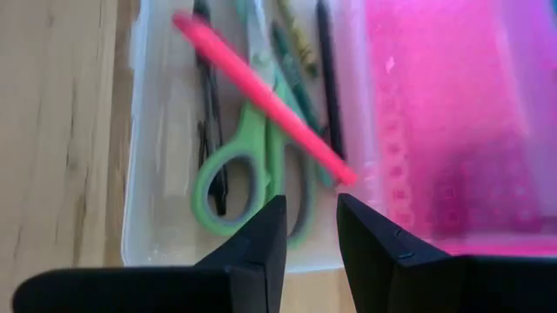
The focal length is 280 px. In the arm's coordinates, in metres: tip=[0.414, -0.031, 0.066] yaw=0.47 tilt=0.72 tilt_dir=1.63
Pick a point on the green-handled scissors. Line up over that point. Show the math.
Green-handled scissors: at (253, 177)
Spot straight below the gripper: (266, 217)
Offset right in the picture ≈ -0.011 m
Offset up in the picture ≈ 0.020 m
Picture right, in the arm's axes = (cos(yaw), sin(yaw)) = (cos(0.47), sin(0.47)) = (0.892, 0.453)
Picture up, in the arm's axes = (-sin(yaw), cos(yaw)) = (-0.453, 0.892)
Move = offset right × picture right + offset up × picture up = -0.011 × (0.892, 0.453) + 0.020 × (-0.453, 0.892) = (-0.019, 0.013) m
New position = tip + move = (0.414, -0.031) + (-0.019, 0.013) = (0.395, -0.018) m
Length of the move = √((-0.019)² + 0.013²) = 0.023 m
Lined up before moving (within 0.02 m)? 0.023 ≥ 0.02, so no
